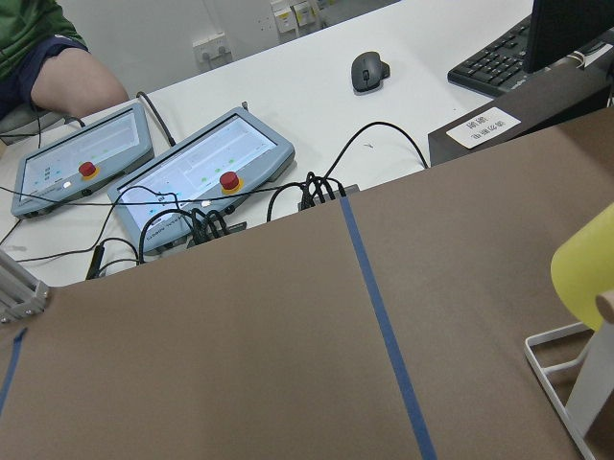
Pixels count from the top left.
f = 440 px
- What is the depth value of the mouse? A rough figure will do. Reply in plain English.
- In this image, the depth of the mouse is roughly 83 centimetres.
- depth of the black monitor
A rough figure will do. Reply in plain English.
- The distance from the camera to the black monitor is 49 centimetres.
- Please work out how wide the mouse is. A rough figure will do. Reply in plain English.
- The width of the mouse is 8 centimetres.
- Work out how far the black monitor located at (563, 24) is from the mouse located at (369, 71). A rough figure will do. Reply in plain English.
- The distance from the black monitor located at (563, 24) to the mouse located at (369, 71) is 38 centimetres.
